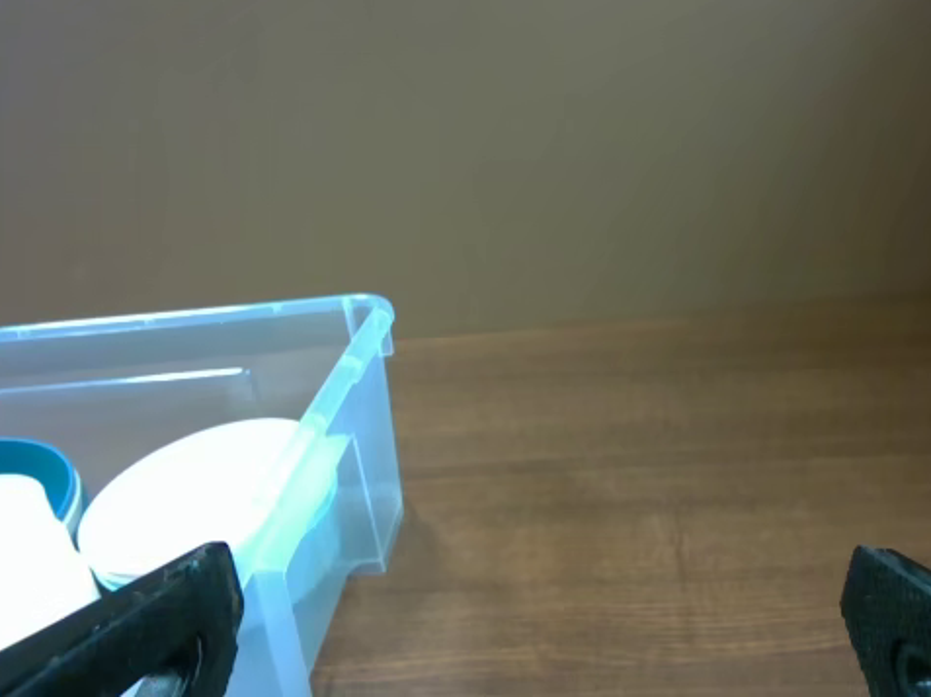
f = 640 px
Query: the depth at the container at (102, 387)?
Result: 38.9 cm
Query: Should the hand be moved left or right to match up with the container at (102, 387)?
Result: left
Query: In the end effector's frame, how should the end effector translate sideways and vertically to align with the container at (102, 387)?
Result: 28.5 cm to the left, 11.5 cm down
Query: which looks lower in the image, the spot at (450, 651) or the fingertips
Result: the spot at (450, 651)
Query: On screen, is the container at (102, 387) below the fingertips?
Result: no
